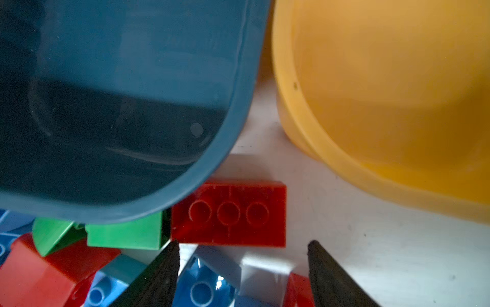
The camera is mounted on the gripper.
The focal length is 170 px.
Q1. Is there more horizontal room between the green brick @ column 124, row 233 and the right edge of the photo than between it and the left edge?
A1. yes

Q2. In a Ken Burns effect going from the green brick @ column 124, row 233 to the blue brick @ column 209, row 281, does the view drift right or left?
A2. right

Q3. Reading the photo row by row from the top, which of the green brick @ column 124, row 233 or the blue brick @ column 209, row 281 would you reach first?
A3. the green brick

